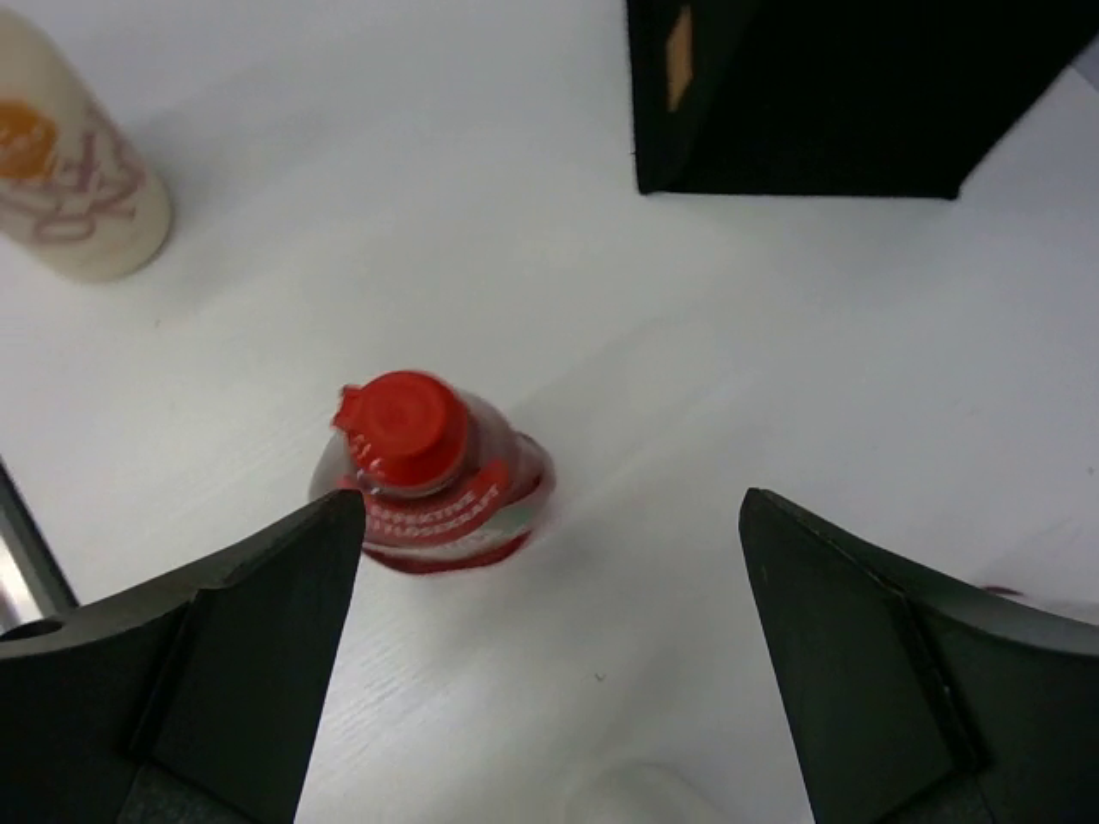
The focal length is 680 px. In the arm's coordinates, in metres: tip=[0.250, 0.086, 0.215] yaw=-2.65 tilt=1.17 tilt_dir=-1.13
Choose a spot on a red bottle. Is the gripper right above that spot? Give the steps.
Red bottle: at (428, 472)
Going straight down, the gripper lands at: (509, 573)
Gap right in the picture ~ -0.027 m
Gap up in the picture ~ 0.010 m
Picture right, in the arm's axes = (cos(yaw), sin(yaw)) = (cos(-2.65), sin(-2.65)) = (-0.882, -0.472)
Picture up, in the arm's axes = (-sin(yaw), cos(yaw)) = (0.472, -0.882)
Move = gap right * picture right + gap up * picture up = -0.027 * (-0.882, -0.472) + 0.010 * (0.472, -0.882) = (0.029, 0.004) m
New position = tip + move = (0.250, 0.086) + (0.029, 0.004) = (0.279, 0.090) m
Distance to move = sqrt(0.029**2 + 0.004**2) = 0.029 m
Lined up (within 0.02 m)? 0.029 >= 0.02, so no
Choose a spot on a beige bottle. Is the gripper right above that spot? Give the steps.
Beige bottle: at (71, 172)
Going straight down, the gripper lands at: (509, 573)
Gap right in the picture ~ -0.200 m
Gap up in the picture ~ 0.168 m
Picture right, in the arm's axes = (cos(yaw), sin(yaw)) = (cos(-2.65), sin(-2.65)) = (-0.882, -0.472)
Picture up, in the arm's axes = (-sin(yaw), cos(yaw)) = (0.472, -0.882)
Move = gap right * picture right + gap up * picture up = -0.200 * (-0.882, -0.472) + 0.168 * (0.472, -0.882) = (0.256, -0.054) m
New position = tip + move = (0.250, 0.086) + (0.256, -0.054) = (0.506, 0.032) m
Distance to move = sqrt(0.256**2 + (-0.054)**2) = 0.262 m
Lined up (within 0.02 m)? 0.262 >= 0.02, so no
